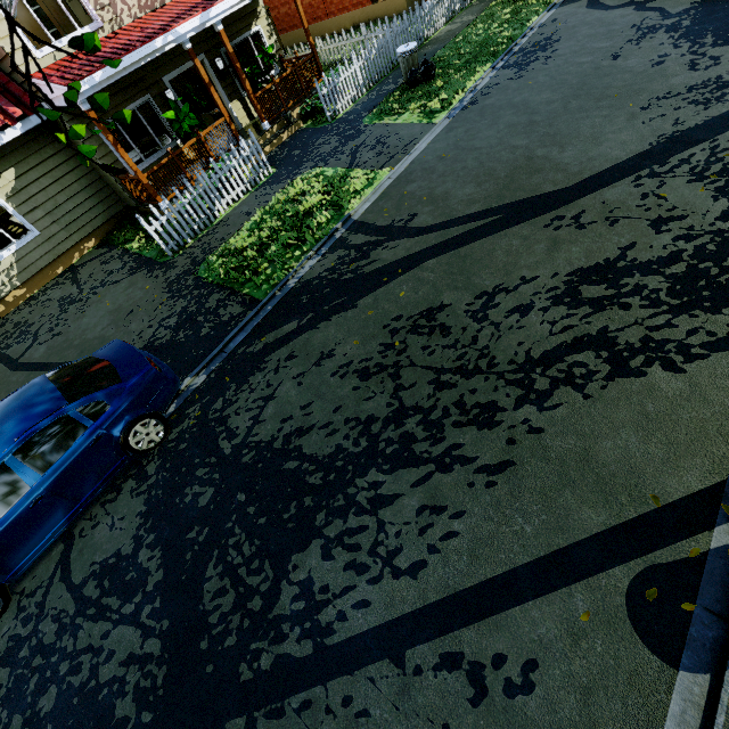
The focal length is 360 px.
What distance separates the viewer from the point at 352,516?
403 centimetres

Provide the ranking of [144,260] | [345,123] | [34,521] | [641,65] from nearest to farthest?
[34,521], [641,65], [144,260], [345,123]

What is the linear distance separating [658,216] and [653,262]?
981 millimetres

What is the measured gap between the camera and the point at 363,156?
31.6 feet

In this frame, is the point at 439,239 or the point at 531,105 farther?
the point at 531,105

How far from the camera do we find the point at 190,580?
4.19 m

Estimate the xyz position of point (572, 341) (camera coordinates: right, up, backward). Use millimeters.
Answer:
(2542, 286, -4457)

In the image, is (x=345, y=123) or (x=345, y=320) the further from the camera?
(x=345, y=123)

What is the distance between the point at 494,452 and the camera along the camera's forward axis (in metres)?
3.95

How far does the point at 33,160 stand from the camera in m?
10.2

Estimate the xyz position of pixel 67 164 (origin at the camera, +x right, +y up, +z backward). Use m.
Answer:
(-8.76, 5.90, -10.77)

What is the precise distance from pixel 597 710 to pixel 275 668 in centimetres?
265

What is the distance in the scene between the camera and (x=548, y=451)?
12.4 ft

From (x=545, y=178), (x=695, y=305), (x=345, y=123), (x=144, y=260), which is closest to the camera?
(x=695, y=305)

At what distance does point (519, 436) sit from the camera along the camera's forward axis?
13.0 feet

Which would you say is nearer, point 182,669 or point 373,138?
point 182,669

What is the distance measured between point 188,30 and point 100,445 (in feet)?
35.9

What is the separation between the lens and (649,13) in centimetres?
938

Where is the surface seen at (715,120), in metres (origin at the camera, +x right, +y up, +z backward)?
(5.84, 4.06, -6.06)

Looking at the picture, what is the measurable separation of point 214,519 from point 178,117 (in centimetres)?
1125

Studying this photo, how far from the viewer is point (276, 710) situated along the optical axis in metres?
3.21

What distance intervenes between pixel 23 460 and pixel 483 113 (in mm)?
11316

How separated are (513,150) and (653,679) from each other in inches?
328
